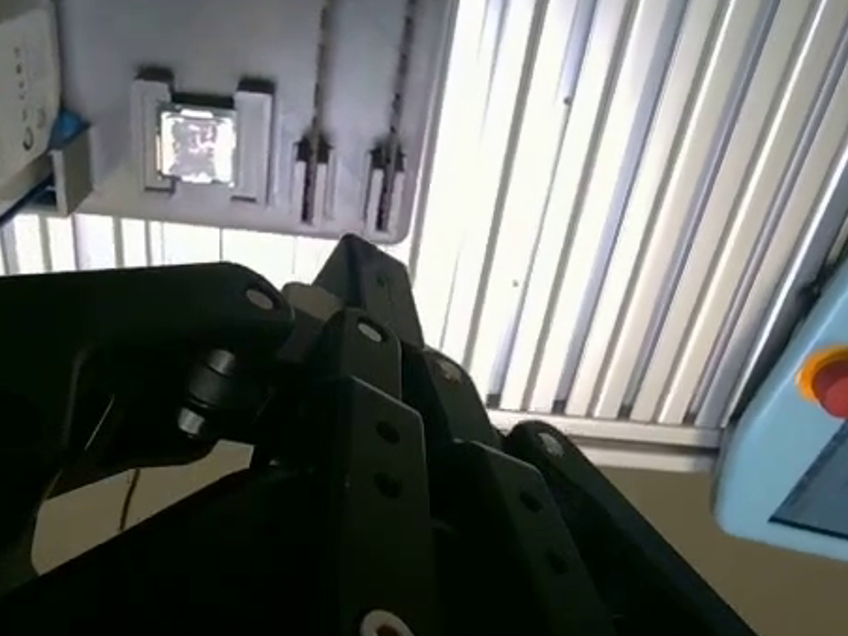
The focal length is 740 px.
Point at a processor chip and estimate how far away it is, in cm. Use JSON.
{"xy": [196, 134], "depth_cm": 34.3}
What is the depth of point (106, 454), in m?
0.096
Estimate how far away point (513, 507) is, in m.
0.087
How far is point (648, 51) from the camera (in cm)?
33.7
